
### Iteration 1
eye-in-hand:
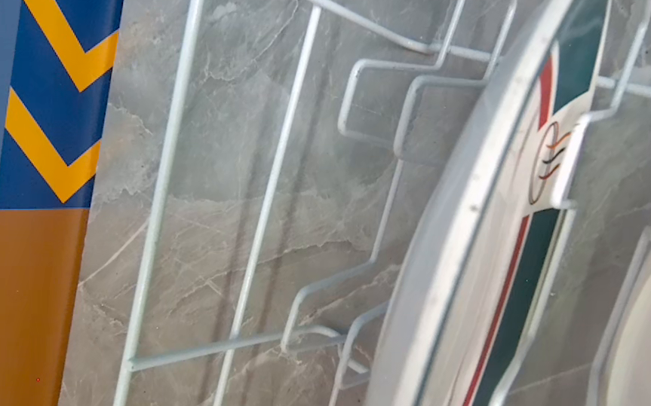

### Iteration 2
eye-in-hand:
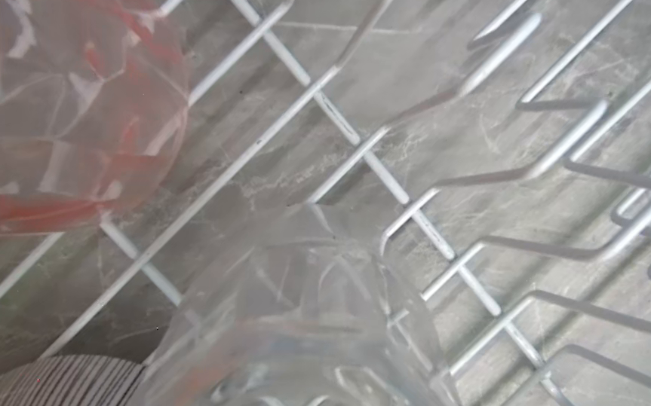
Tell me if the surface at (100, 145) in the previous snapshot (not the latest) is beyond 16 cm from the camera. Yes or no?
yes
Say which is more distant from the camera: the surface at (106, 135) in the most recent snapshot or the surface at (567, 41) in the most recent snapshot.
the surface at (567, 41) in the most recent snapshot
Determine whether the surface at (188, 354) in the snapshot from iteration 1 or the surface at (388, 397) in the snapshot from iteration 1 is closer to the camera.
the surface at (388, 397) in the snapshot from iteration 1
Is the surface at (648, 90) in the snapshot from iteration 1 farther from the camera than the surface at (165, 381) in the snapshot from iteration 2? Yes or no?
yes
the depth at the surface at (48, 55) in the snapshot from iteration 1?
37.3 cm
